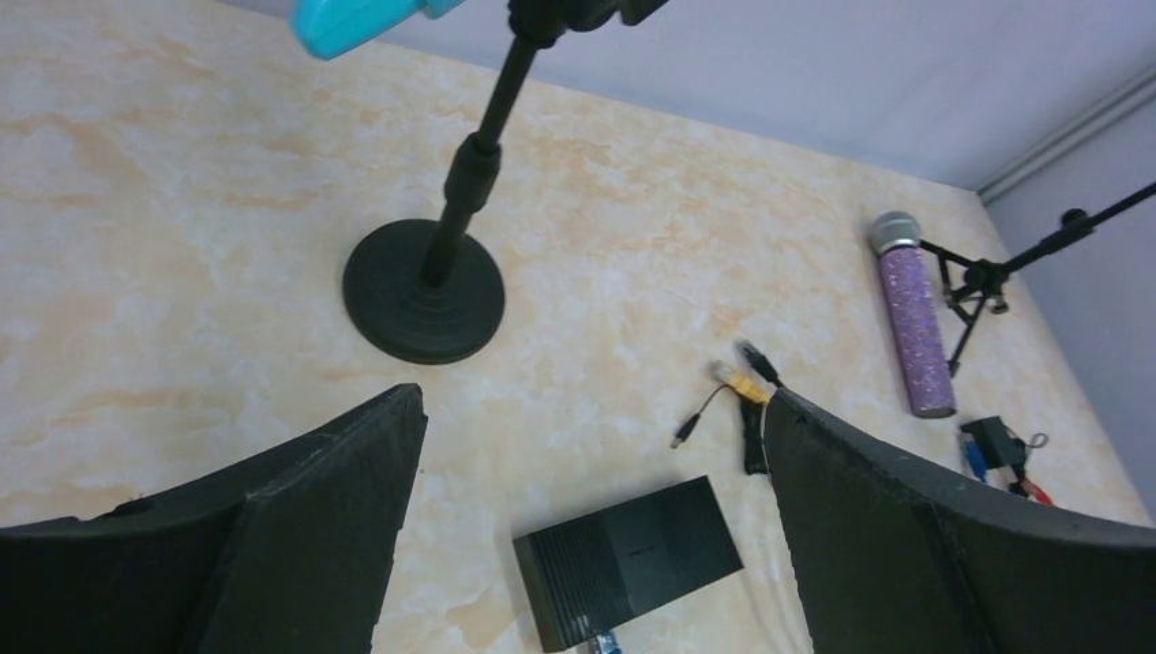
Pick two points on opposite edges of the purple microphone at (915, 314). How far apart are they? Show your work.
Real size ≈ 4.3 cm
Endpoints: (891, 321), (934, 310)
Size in the image = sqrt((934 - 891)^2 + (321 - 310)^2) = 44 px
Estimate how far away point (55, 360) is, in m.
0.305
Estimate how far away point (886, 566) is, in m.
0.086
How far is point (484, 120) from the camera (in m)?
0.278
